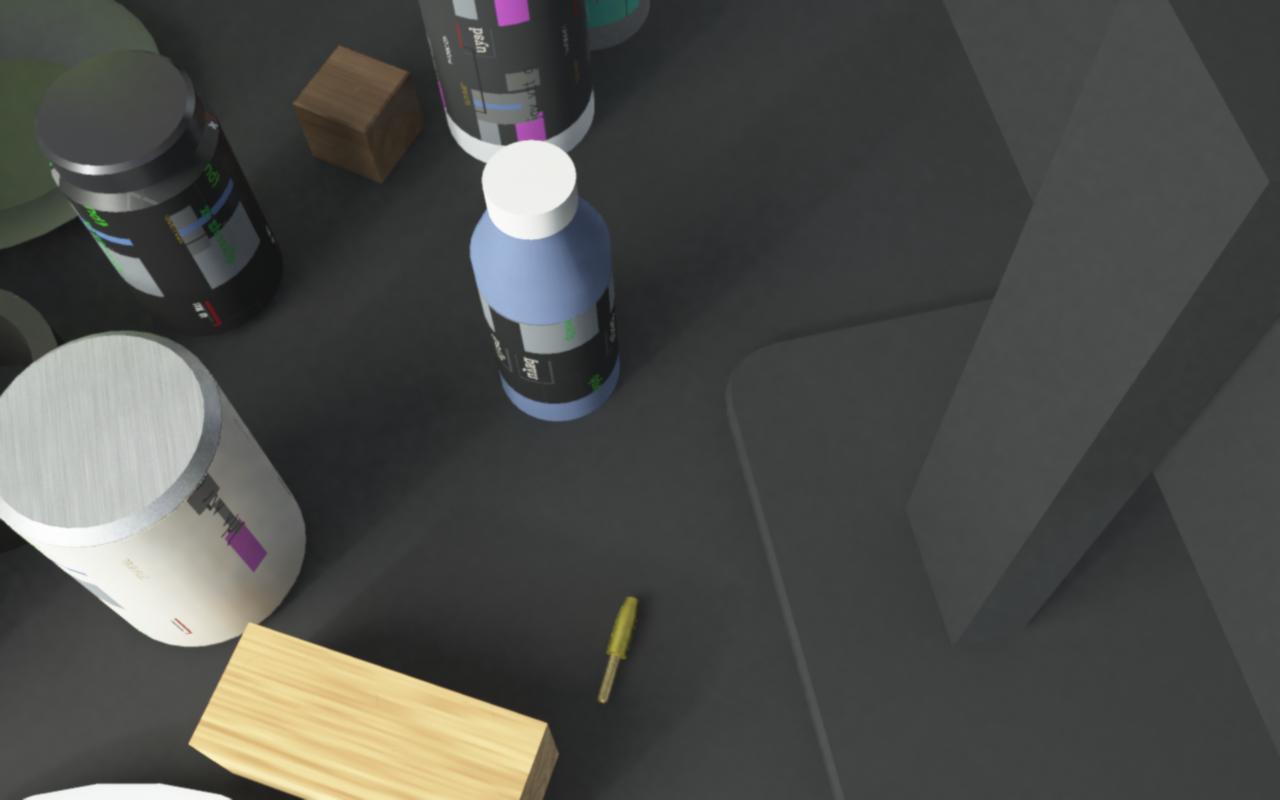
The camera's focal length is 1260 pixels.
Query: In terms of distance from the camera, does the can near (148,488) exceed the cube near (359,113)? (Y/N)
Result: N.
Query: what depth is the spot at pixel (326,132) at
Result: 54.8 centimetres.
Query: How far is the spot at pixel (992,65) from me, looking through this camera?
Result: 38.0 centimetres.
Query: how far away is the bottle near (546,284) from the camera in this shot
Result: 42.5 centimetres.
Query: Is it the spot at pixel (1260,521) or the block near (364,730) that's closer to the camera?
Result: The spot at pixel (1260,521).
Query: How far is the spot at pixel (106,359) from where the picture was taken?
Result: 39.8 centimetres.
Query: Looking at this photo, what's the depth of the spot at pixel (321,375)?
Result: 52.0 centimetres.
